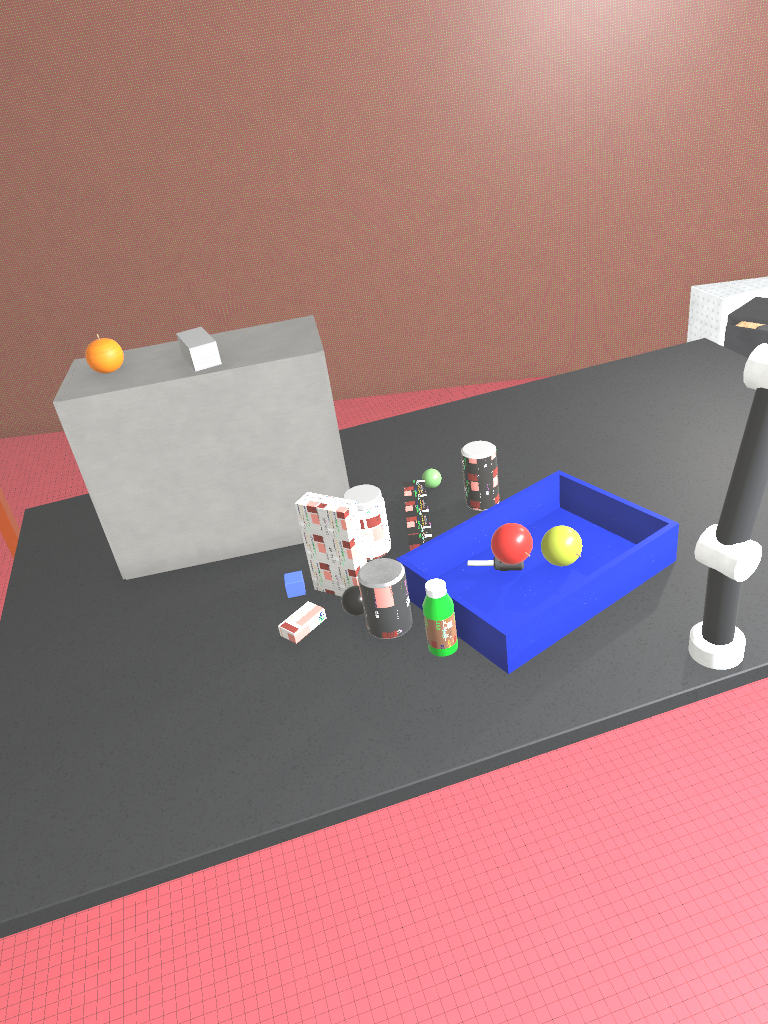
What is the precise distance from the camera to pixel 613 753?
1975mm

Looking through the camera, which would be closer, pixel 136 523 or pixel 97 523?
pixel 136 523

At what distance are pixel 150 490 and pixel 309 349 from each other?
1.242ft

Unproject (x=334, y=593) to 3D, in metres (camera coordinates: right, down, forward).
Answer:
(-0.085, 0.140, 1.334)

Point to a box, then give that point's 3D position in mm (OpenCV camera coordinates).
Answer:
(302,622), at (-131, 178, 1250)

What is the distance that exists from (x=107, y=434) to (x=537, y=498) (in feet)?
2.501

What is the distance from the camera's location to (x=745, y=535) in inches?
38.42

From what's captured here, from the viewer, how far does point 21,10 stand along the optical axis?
10.452 ft

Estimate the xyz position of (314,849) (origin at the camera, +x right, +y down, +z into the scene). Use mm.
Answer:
(-167, 810, 1860)

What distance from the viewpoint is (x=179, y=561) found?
1.461 meters

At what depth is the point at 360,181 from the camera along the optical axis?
350.1 cm

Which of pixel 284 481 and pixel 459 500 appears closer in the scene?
pixel 284 481

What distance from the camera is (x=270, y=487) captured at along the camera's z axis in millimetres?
1413

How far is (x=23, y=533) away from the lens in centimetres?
166.5

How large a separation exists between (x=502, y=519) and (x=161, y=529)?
2.034 ft

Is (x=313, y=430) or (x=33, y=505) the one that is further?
(x=33, y=505)

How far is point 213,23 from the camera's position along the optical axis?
125.61 inches

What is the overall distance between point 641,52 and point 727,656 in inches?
120.29
